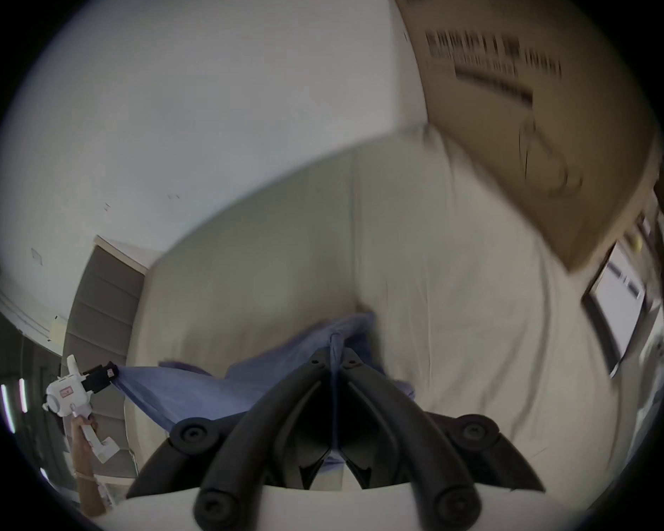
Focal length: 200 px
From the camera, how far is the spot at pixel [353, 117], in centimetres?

48.8 centimetres.

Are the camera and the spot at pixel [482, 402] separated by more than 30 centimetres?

No.

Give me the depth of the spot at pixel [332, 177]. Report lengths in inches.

17.8 inches.

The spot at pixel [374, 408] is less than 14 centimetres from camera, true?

Yes.

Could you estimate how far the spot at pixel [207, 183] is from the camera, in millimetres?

569 millimetres.

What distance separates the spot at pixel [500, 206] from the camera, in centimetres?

25.9 centimetres.

